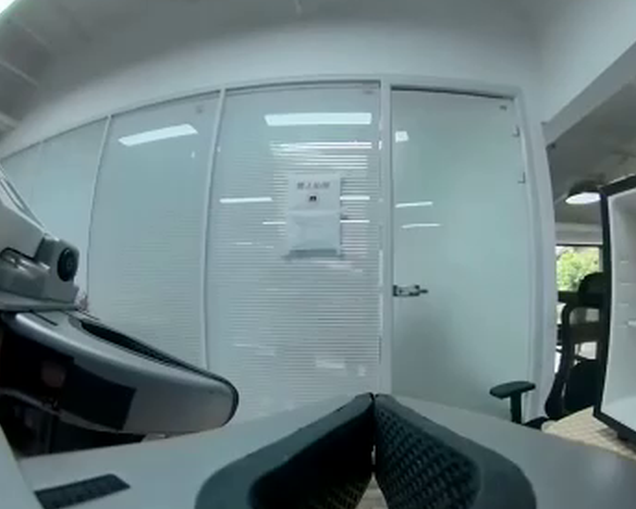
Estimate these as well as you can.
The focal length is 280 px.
Query: From the camera, how far is point (420,148)?
Result: ~5.1 feet
Query: How far off is point (463,121) from whoever took this picture?
Result: ~5.0 feet
Query: Checking: how far is point (511,306) from my camera right now?
Result: ~4.6 feet
